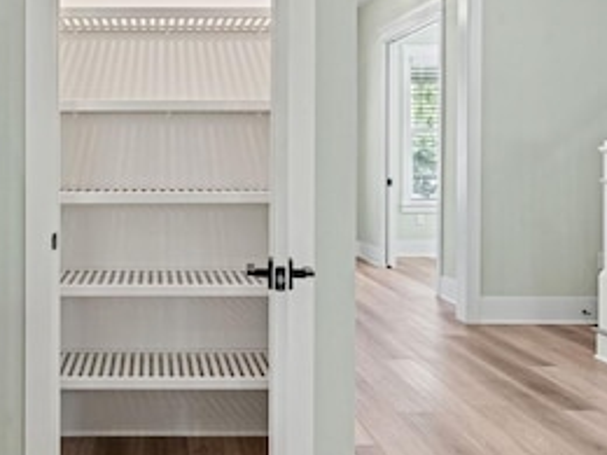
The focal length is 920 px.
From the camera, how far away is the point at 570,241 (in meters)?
7.05

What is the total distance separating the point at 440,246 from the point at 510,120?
146 cm

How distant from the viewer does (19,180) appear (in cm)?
296

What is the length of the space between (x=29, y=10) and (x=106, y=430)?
185 centimetres

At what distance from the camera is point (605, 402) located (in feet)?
15.8

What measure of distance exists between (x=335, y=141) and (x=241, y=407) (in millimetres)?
1362

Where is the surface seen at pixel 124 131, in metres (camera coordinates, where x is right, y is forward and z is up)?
(-0.75, 3.81, 0.40)

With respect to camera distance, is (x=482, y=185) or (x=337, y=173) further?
(x=482, y=185)

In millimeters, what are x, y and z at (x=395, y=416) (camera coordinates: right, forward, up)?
(404, 4401, -861)

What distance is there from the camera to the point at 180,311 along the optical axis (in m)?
3.88

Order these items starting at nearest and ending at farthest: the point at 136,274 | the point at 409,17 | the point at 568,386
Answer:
the point at 136,274 < the point at 568,386 < the point at 409,17

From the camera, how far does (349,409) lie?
3167 millimetres

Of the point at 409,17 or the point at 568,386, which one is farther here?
the point at 409,17

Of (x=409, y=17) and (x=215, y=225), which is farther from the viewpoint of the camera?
(x=409, y=17)

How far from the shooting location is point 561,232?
7031 millimetres

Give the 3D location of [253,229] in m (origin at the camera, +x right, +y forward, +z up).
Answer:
(-0.22, 3.93, -0.01)

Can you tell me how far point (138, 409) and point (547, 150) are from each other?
4.16m

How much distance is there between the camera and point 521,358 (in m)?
5.76

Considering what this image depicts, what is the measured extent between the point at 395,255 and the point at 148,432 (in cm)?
714

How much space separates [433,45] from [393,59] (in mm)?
994

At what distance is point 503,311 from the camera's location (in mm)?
6958

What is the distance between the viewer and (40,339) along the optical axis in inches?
118

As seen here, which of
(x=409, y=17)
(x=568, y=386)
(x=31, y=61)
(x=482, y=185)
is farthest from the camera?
(x=409, y=17)
